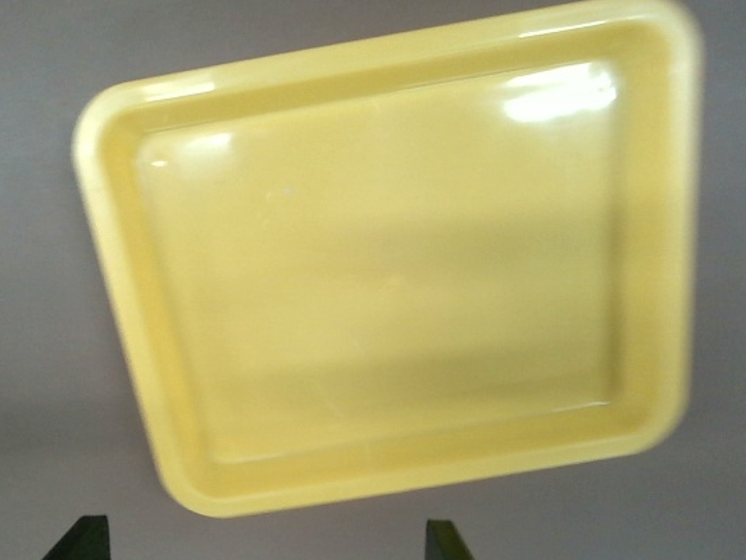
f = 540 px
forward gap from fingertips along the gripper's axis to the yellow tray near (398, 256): 18.2 cm
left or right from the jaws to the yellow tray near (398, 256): right
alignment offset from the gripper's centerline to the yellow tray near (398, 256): right by 6.9 cm; up by 8.8 cm
